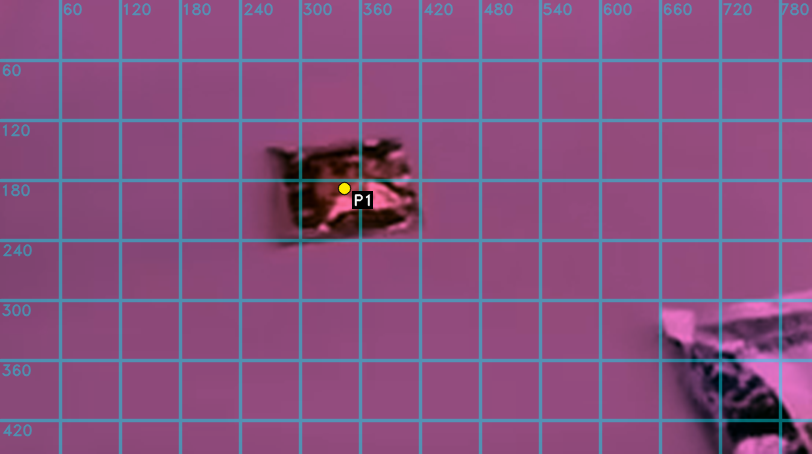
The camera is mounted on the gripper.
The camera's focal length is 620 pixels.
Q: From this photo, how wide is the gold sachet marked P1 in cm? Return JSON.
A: {"estimate_cm": 6.2}
